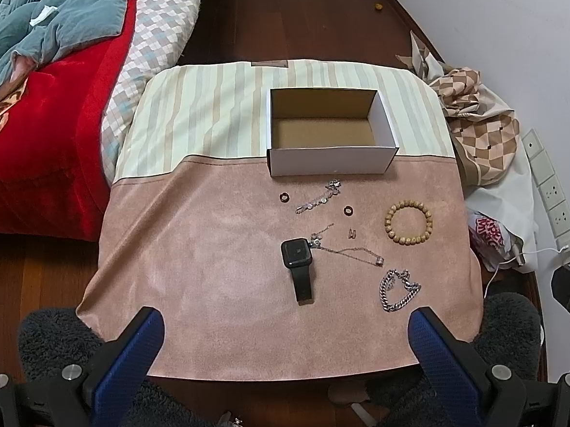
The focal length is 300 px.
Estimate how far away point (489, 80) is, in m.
0.85
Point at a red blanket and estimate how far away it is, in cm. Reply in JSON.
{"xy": [40, 150], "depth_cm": 42.1}
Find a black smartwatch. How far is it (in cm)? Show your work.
Location: (296, 255)
Opposite edges: (293, 239), (308, 300)
Apparent size = sqrt((308 - 293)^2 + (300 - 239)^2) = 63 px
Physical size: about 7.7 cm
Distance from the camera = focal length * physical size / apparent size = 300 * 7.7 / 63 = 36.7 cm
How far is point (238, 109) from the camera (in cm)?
47.1
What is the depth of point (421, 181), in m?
0.44
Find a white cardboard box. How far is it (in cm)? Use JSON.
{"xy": [318, 130], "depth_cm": 47.3}
